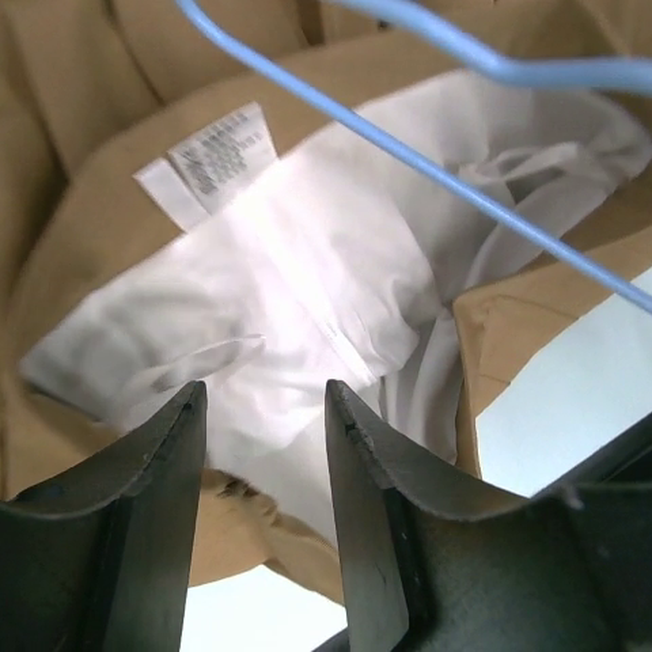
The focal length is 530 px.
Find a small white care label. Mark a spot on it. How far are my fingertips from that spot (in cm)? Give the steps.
Where the fingertips would meet: pixel (264, 393), depth ~ 14.9 cm
Small white care label: pixel (228, 152), depth ~ 17.1 cm
Ahead = object depth - fingertip depth = 17.1 - 14.9 = 2.2 cm
Right of the fingertips ~ -1.2 cm
Down from the fingertips ~ -7.5 cm
Straight-line distance = sqrt(ahead**2 + right**2 + down**2) = sqrt(2.2**2 + (-1.2)**2 + (-7.5)**2) = 7.9 cm
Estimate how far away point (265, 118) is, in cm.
16.8
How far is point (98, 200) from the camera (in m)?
0.164
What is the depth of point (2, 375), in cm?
20.0
